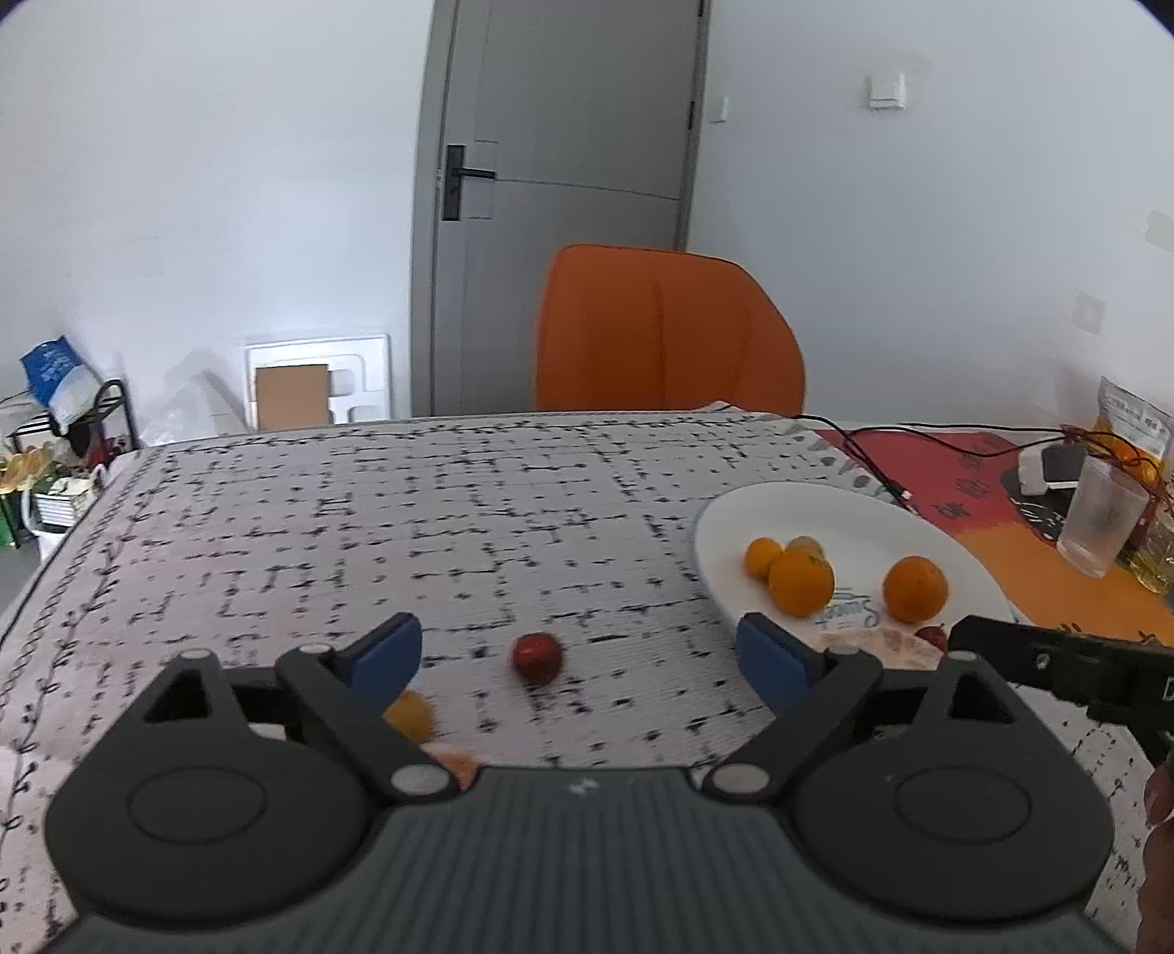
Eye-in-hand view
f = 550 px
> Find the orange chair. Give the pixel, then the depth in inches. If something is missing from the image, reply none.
[661, 331], 32.6 inches
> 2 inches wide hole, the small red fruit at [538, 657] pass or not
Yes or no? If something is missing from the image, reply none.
yes
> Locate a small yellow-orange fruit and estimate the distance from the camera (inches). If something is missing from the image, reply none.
[412, 716], 7.6 inches
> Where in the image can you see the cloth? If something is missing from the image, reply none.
[367, 529]
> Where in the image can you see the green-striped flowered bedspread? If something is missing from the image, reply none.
none
